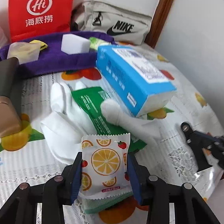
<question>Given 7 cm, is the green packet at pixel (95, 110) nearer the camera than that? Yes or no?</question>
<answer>no</answer>
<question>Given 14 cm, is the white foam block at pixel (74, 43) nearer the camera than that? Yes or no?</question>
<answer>no</answer>
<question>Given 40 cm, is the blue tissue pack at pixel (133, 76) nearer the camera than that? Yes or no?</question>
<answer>yes</answer>
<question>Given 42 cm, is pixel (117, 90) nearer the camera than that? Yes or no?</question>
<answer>yes</answer>
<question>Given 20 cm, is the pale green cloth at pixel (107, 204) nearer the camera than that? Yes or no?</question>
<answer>yes</answer>
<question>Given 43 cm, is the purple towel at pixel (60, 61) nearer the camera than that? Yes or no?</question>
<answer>yes</answer>
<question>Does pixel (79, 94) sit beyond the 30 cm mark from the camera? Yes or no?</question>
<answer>no</answer>
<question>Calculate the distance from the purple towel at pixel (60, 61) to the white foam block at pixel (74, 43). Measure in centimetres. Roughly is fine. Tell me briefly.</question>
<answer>8 cm or so.</answer>
